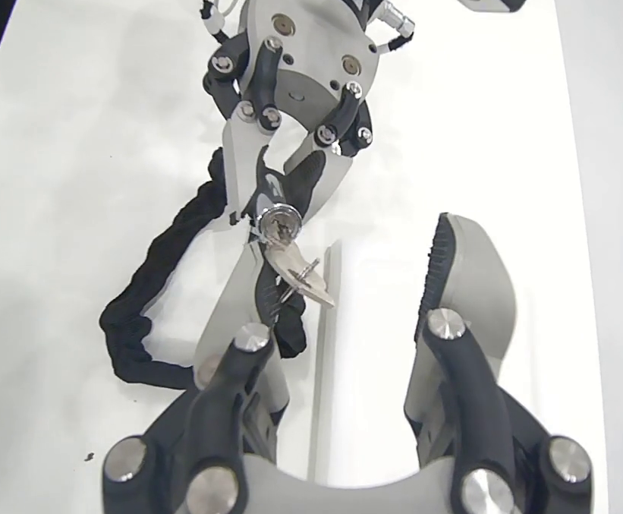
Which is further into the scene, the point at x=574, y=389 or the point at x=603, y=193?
the point at x=603, y=193
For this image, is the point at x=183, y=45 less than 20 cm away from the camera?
nope
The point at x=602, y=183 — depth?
119.8 cm
